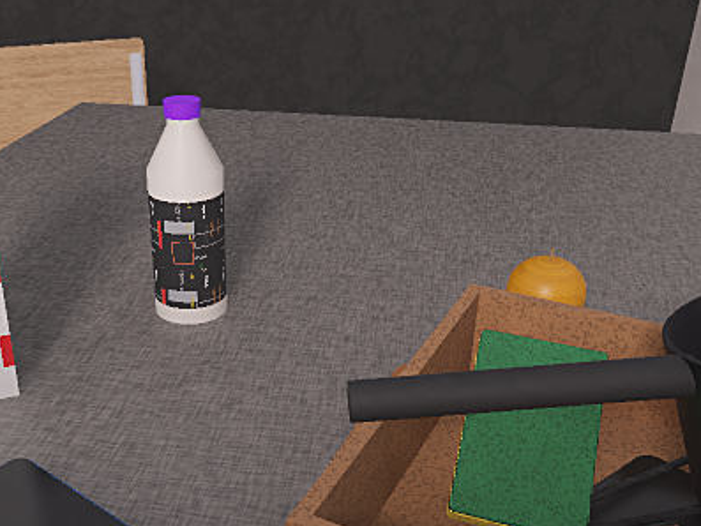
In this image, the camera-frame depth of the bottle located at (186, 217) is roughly 27 inches.
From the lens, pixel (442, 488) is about 21 inches away.
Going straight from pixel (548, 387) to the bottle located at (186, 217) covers 14 inches.
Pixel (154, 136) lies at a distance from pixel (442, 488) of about 34 inches.
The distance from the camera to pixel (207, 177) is 27 inches.
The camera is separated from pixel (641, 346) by 24 inches.
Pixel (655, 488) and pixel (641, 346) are 4 inches apart.
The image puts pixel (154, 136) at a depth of 49 inches.
